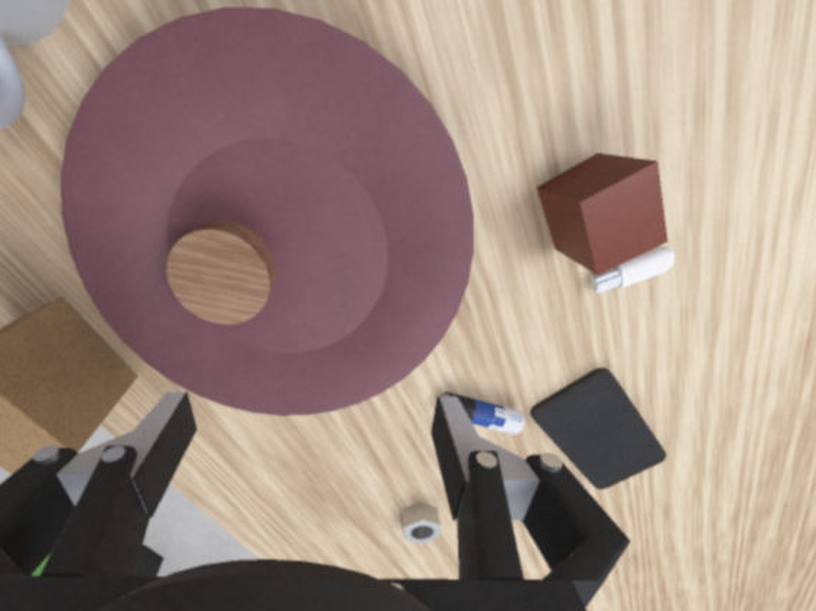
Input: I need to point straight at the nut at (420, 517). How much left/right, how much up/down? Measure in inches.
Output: Right: 3.2 inches, down: 10.6 inches
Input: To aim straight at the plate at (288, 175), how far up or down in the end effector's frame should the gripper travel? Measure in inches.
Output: Up: 1.9 inches
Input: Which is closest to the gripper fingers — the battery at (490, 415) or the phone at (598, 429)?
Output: The battery
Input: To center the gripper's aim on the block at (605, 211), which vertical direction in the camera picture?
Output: Up
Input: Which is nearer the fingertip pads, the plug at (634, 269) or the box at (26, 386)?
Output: The box
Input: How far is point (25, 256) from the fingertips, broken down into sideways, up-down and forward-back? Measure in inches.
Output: Left: 8.0 inches, up: 0.0 inches, forward: 6.0 inches
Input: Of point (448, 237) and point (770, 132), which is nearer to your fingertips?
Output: Point (448, 237)
